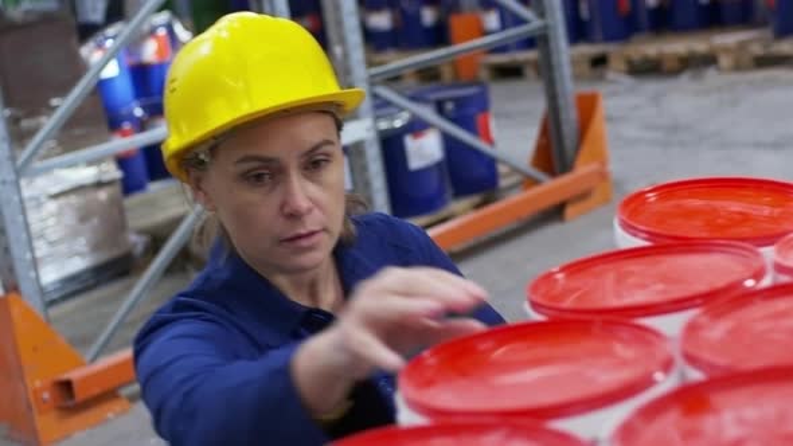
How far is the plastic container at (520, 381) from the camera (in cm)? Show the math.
Endpoints: (397, 381), (678, 381)
Physical span: about 30.6 cm
Span in the image = 678 - 397 = 281 px
Focal length: about 1140 px
Distance from the camera = focal length * physical span / span in the image = 1140 * 30.6 / 281 = 124.1 cm
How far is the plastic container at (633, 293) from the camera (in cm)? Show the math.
Endpoints: (526, 297), (769, 283)
Physical span: about 32.2 cm
Span in the image = sqrt((769 - 526)^2 + (297 - 283)^2) = 243 px
Distance from the camera = focal length * physical span / span in the image = 1140 * 32.2 / 243 = 151.1 cm
